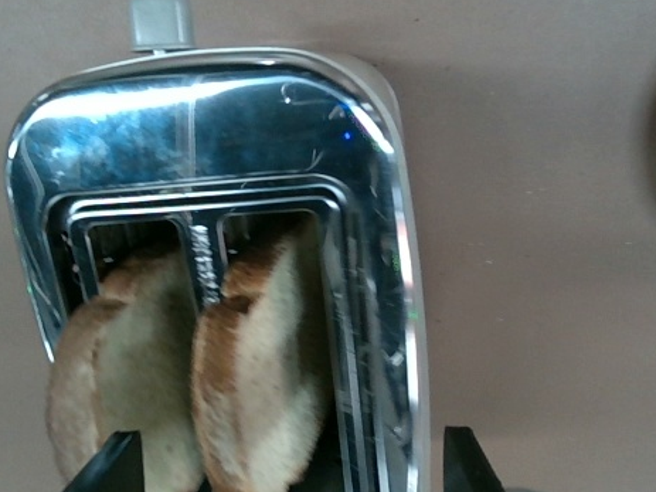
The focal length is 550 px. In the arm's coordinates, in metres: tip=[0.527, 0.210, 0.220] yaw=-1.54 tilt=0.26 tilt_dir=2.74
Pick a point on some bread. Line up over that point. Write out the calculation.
Bread: at (261, 379)
Going straight down, the gripper lands at: (322, 338)
Error right in the image ≈ -0.018 m
Error up in the image ≈ 0.003 m
Image right, in the arm's axes = (cos(yaw), sin(yaw)) = (cos(-1.54), sin(-1.54)) = (0.031, -1.000)
Image up, in the arm's axes = (-sin(yaw), cos(yaw)) = (1.000, 0.031)
Move = error right × image right + error up × image up = -0.018 × (0.031, -1.000) + 0.003 × (1.000, 0.031) = (0.002, 0.018) m
New position = tip + move = (0.527, 0.210) + (0.002, 0.018) = (0.529, 0.228) m
Length of the move = √(0.002² + 0.018²) = 0.018 m
Lined up before the move (within 0.02 m)? 0.018 < 0.02, so yes
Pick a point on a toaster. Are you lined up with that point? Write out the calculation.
Toaster: at (179, 145)
Going straight down, the gripper lands at: (322, 338)
Error right in the image ≈ -0.045 m
Error up in the image ≈ 0.082 m
Image right, in the arm's axes = (cos(yaw), sin(yaw)) = (cos(-1.54), sin(-1.54)) = (0.031, -1.000)
Image up, in the arm's axes = (-sin(yaw), cos(yaw)) = (1.000, 0.031)
Move = error right × image right + error up × image up = -0.045 × (0.031, -1.000) + 0.082 × (1.000, 0.031) = (0.081, 0.048) m
New position = tip + move = (0.527, 0.210) + (0.081, 0.048) = (0.608, 0.258) m
Length of the move = √(0.081² + 0.048²) = 0.094 m
Lined up (within 0.02 m)? 0.094 ≥ 0.02, so no
